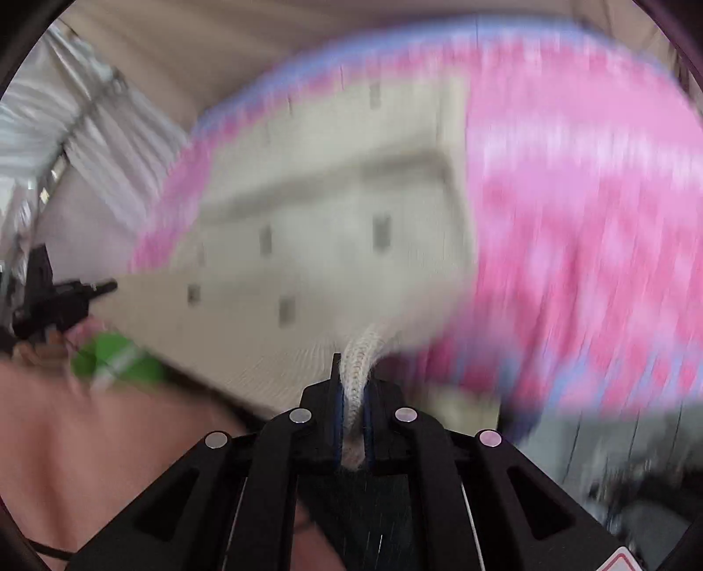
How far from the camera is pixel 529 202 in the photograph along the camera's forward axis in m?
0.215

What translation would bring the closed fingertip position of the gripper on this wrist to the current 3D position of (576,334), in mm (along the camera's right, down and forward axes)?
(182, -2, 35)

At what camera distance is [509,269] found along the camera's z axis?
20.8cm

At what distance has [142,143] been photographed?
58.5cm

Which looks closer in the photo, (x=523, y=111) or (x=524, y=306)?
(x=524, y=306)

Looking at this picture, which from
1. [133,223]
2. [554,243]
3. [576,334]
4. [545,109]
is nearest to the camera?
[576,334]

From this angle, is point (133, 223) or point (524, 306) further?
point (133, 223)

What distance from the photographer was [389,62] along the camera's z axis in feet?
1.202

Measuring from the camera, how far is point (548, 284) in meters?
0.188

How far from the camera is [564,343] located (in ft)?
0.549

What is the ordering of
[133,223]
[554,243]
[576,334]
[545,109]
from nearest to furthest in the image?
[576,334], [554,243], [545,109], [133,223]

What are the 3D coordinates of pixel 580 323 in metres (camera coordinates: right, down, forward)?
(0.188, 0.025, 0.164)

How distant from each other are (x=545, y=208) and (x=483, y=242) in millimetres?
79

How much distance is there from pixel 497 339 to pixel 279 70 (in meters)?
0.882

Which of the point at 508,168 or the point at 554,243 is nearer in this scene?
the point at 554,243

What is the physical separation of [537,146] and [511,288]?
178 millimetres

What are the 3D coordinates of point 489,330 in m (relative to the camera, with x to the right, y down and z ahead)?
(0.112, 0.032, 0.202)

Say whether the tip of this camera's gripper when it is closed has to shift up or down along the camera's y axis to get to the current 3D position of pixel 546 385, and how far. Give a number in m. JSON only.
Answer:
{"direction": "down", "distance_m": 0.039}

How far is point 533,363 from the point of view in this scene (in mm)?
178

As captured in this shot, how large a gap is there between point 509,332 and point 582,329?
6.9 centimetres

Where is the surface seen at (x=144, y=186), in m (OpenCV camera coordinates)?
(-0.687, -0.350, 0.644)

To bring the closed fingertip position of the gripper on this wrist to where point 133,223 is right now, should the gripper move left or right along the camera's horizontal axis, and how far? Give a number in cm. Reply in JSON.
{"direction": "left", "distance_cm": 70.1}

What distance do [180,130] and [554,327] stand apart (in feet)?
3.641

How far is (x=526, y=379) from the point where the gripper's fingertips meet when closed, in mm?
151

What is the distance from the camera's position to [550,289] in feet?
0.610

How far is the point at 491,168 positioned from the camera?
24.0cm

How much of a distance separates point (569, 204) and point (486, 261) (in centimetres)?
11.4
